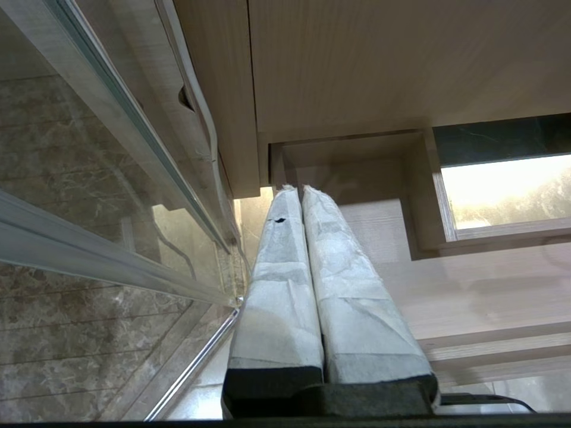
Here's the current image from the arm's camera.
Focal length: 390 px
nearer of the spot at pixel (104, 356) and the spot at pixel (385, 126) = spot at pixel (385, 126)
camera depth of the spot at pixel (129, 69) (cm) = 26.7
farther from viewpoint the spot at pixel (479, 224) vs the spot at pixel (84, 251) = spot at pixel (479, 224)
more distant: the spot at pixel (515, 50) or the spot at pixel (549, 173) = spot at pixel (549, 173)
